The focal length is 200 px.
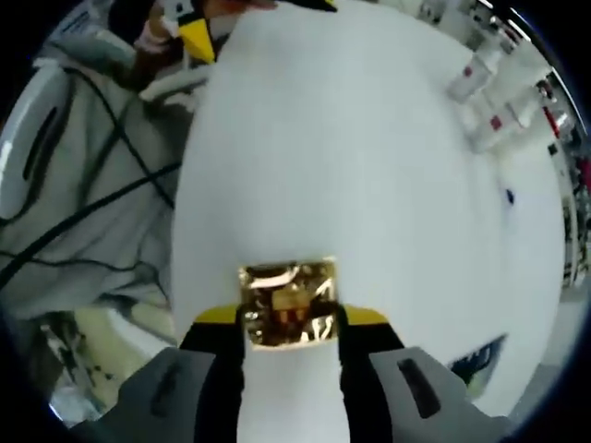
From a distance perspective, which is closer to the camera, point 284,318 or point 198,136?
point 284,318

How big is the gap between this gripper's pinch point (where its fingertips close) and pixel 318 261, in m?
0.029

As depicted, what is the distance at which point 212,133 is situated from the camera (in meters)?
0.153

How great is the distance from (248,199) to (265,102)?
0.313 ft

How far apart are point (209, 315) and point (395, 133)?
207 mm

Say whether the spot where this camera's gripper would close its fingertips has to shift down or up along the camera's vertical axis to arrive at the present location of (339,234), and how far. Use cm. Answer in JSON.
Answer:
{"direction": "up", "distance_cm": 4.5}

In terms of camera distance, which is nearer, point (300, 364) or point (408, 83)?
point (300, 364)

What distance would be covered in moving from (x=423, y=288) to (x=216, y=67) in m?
0.319

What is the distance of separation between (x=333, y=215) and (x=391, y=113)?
0.416ft

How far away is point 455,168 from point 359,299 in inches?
6.77

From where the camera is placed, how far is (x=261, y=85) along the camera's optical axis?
0.162m

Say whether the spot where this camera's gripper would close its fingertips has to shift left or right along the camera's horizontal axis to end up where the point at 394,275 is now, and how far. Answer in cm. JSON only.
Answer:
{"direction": "right", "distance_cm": 7.0}

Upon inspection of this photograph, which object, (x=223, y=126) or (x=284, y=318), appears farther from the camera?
(x=223, y=126)

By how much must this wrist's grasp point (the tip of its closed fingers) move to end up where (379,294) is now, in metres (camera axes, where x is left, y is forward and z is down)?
(-0.056, 0.008, 0.003)

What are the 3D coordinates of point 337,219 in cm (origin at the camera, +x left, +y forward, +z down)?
(-3.3, 14.3, -0.1)

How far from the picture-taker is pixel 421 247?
14.1 centimetres

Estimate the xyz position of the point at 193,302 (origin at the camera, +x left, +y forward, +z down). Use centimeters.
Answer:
(8.0, 13.3, 6.5)

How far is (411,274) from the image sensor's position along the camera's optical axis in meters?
0.137

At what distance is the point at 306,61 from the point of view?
0.169 m

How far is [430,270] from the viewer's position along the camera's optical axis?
138 millimetres

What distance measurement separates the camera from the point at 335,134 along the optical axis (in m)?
0.154

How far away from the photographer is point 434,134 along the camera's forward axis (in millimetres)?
158

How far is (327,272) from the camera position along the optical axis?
0.132 metres

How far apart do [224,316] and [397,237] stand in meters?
0.136

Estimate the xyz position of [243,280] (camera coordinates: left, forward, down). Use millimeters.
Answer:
(36, 132, 42)
